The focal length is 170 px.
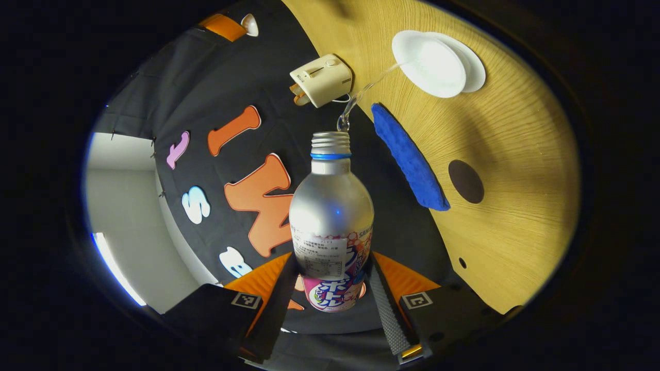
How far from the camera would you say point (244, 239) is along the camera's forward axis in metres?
0.650

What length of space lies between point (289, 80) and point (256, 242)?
2.505 feet

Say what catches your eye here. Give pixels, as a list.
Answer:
- water bottle [331, 226]

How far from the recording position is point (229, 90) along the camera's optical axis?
492mm

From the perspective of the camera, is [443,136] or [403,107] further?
[403,107]

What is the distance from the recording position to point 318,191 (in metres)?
0.101

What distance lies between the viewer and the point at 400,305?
0.200 feet

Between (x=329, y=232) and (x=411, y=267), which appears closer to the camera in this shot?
(x=329, y=232)

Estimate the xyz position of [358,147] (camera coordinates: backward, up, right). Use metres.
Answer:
(-0.556, 0.162, 0.100)

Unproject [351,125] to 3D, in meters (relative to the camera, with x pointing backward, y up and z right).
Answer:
(-0.568, 0.264, 0.083)

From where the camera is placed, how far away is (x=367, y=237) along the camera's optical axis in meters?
0.109

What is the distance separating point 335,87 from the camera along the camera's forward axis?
0.413 meters

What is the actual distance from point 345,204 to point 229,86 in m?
0.772

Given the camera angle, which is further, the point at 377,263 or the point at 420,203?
the point at 420,203

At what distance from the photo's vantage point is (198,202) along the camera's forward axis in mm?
680

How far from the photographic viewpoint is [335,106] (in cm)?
55.1

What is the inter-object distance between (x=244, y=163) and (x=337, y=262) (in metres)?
0.658

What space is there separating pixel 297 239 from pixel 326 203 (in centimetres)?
3.8
